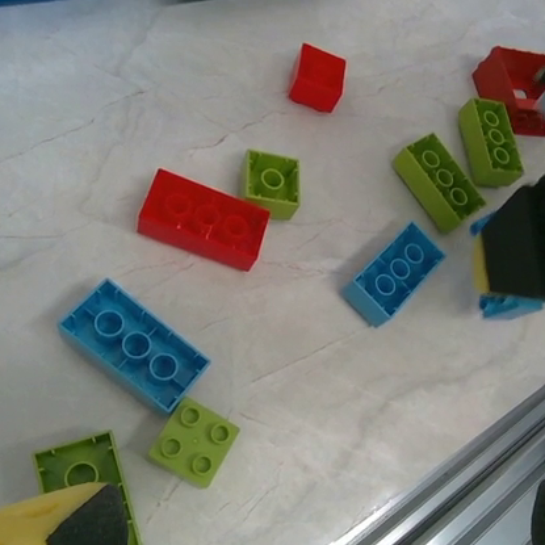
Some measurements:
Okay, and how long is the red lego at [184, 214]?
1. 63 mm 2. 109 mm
1.

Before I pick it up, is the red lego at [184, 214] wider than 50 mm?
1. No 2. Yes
1.

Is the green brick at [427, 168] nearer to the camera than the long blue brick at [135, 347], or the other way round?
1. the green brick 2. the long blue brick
2.

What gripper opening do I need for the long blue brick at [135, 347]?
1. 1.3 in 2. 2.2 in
1.

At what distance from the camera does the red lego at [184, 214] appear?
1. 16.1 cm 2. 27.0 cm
2.

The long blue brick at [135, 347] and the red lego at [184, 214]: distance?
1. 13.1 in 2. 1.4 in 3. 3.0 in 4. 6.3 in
3.

